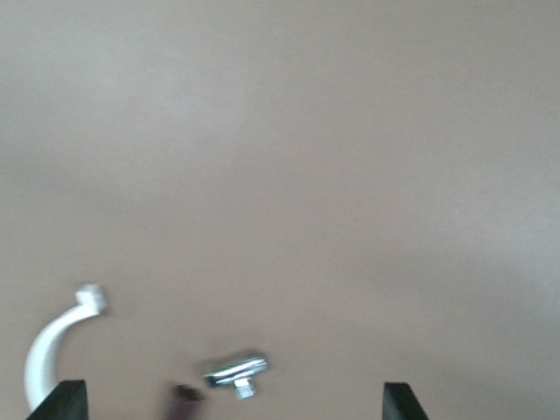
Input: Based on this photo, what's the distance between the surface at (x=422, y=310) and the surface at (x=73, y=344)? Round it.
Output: Around 35 cm
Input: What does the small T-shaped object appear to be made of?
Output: It appears to be made of shiny metal.
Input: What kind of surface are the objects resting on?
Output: A plain, smooth, beige-brown surface
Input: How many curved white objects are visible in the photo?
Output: One
